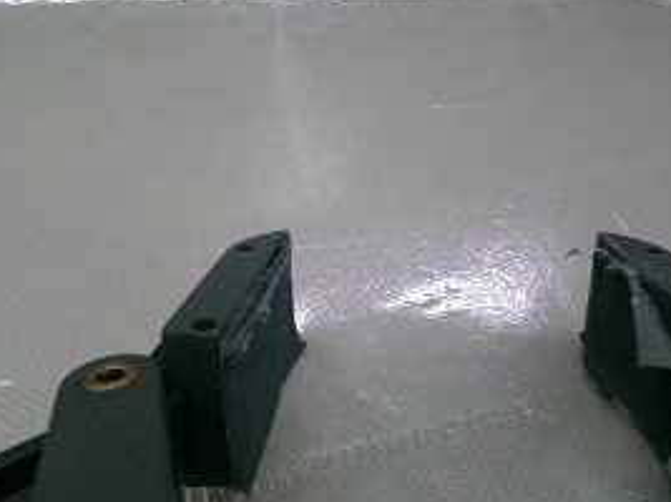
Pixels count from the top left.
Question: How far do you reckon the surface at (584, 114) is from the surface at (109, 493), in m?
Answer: Straight-line distance, the surface at (584, 114) to the surface at (109, 493): 0.242 m.

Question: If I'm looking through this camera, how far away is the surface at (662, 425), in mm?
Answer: The surface at (662, 425) sits 79 mm from the camera.

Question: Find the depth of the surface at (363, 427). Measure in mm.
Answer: Seen from the camera, the surface at (363, 427) lies at a depth of 102 mm.

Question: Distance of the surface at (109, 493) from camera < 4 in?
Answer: Yep.

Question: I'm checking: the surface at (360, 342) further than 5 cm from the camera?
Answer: Yep.

